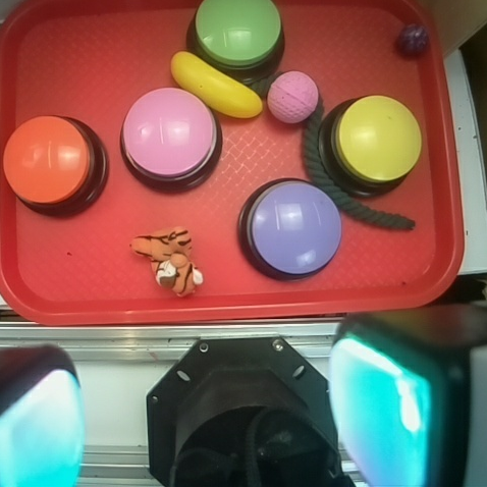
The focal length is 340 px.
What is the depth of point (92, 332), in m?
0.28
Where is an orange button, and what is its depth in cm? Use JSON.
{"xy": [51, 161], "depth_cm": 26.0}
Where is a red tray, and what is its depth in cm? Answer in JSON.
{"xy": [54, 59], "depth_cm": 30.1}
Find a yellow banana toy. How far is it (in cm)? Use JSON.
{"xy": [215, 86], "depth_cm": 27.3}
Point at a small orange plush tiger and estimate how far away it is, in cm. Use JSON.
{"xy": [169, 261], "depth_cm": 26.5}
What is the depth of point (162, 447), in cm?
26.4
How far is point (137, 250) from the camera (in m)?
0.28
